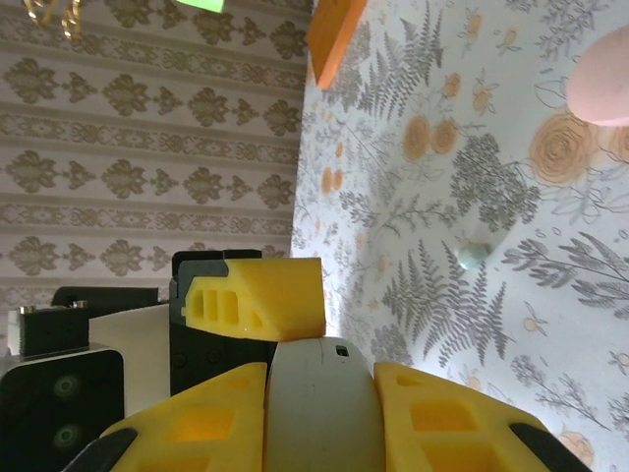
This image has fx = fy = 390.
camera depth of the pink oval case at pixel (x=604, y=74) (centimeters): 17
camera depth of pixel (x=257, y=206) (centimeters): 76
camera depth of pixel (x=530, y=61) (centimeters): 24
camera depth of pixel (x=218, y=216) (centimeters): 73
